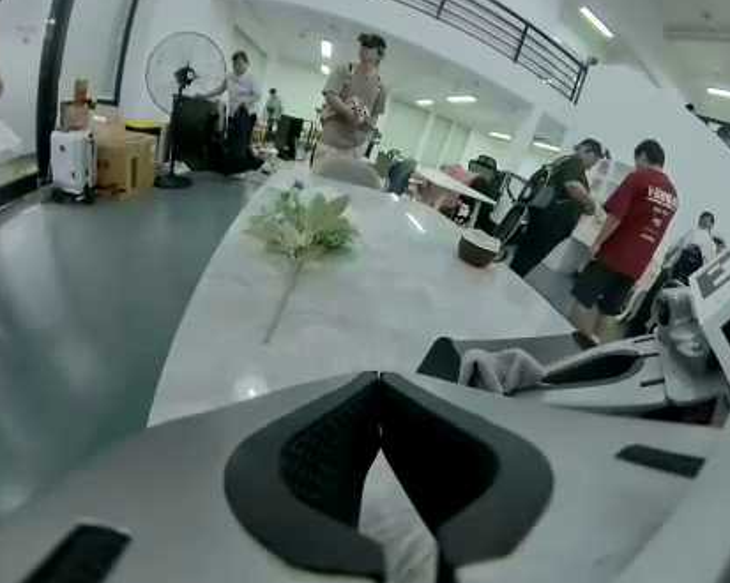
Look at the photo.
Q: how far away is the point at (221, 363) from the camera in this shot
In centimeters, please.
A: Around 23.2 centimeters
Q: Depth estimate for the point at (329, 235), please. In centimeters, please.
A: Around 41.8 centimeters
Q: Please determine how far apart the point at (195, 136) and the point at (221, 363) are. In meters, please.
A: Around 3.161 meters
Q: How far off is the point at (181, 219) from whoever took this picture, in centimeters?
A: Around 170.7 centimeters
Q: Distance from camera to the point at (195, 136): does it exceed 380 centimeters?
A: No
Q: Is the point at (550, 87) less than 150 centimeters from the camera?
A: No
